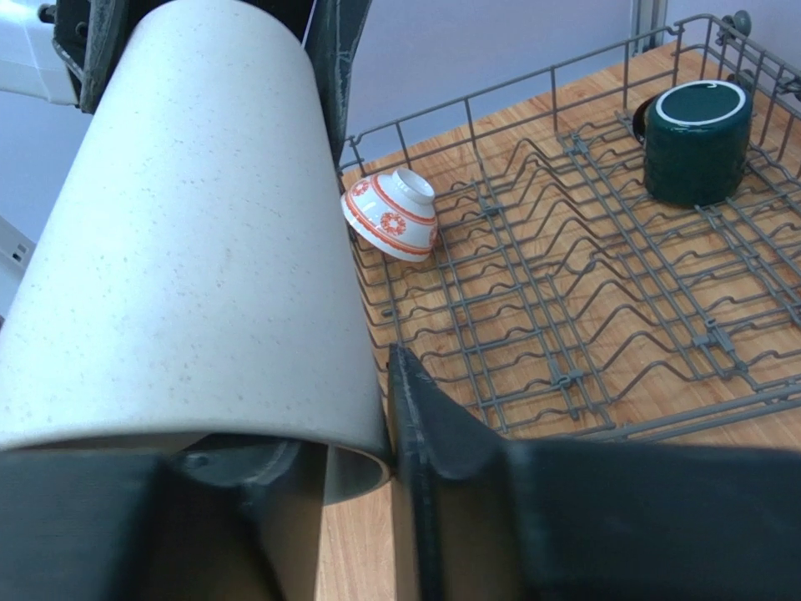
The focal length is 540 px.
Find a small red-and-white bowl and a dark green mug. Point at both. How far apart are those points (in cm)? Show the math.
Small red-and-white bowl: at (393, 213), depth: about 53.5 cm
Dark green mug: at (697, 139), depth: about 47.8 cm
Gap in the image plane: about 27.6 cm
Depth gap = 53.5 - 47.8 = 5.7 cm
Total distance = sqrt(gap in the image plane^2 + depth gap^2) = sqrt(27.6^2 + 5.7^2) = 28.2 cm
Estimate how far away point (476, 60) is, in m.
0.74
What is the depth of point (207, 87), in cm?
14.0
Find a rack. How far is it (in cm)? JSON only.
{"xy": [606, 313], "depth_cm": 49.2}
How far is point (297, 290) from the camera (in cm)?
10.8
